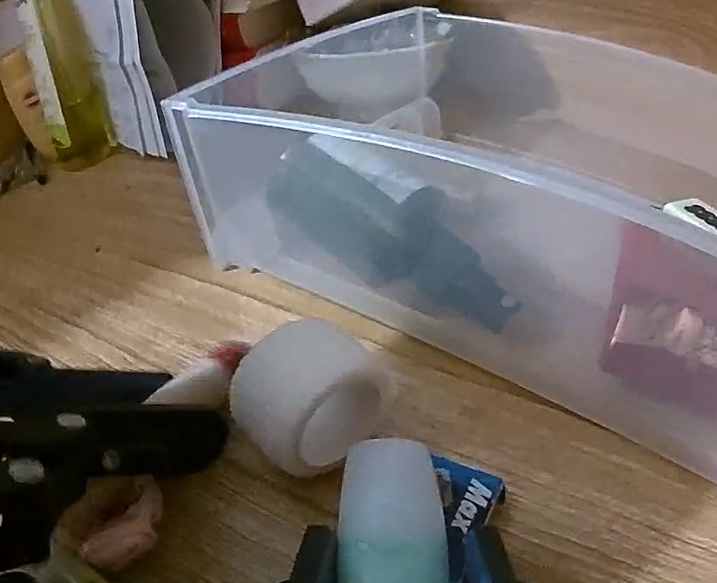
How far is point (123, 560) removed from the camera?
0.122 meters

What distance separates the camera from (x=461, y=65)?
10.87 inches

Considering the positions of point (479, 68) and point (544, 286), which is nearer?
point (544, 286)

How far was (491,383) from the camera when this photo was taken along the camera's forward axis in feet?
0.546

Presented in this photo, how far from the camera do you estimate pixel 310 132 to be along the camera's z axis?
0.150 m

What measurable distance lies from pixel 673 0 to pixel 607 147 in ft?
0.423

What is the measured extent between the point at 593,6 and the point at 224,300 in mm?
285

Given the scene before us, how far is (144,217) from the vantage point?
28.2 cm

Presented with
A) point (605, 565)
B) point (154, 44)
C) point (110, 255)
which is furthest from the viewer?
point (154, 44)

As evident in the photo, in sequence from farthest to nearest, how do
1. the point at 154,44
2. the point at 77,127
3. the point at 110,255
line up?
the point at 77,127
the point at 154,44
the point at 110,255

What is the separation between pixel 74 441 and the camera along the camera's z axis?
0.334ft

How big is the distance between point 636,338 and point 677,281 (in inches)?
0.89

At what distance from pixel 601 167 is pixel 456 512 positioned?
0.204 meters

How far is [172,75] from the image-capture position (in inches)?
12.18

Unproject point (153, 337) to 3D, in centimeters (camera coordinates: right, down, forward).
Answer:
(-8.0, 1.5, 20.2)

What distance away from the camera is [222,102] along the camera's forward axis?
0.644 ft

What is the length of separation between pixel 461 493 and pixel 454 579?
0.90 inches

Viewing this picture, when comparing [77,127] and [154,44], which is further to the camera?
[77,127]

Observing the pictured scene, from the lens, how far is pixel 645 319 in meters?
0.116

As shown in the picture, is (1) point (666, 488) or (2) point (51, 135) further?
(2) point (51, 135)

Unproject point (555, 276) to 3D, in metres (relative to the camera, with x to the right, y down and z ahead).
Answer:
(0.048, -0.005, 0.128)

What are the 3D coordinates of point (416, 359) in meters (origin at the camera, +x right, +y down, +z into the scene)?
(0.019, 0.022, 0.178)

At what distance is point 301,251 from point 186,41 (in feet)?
0.659
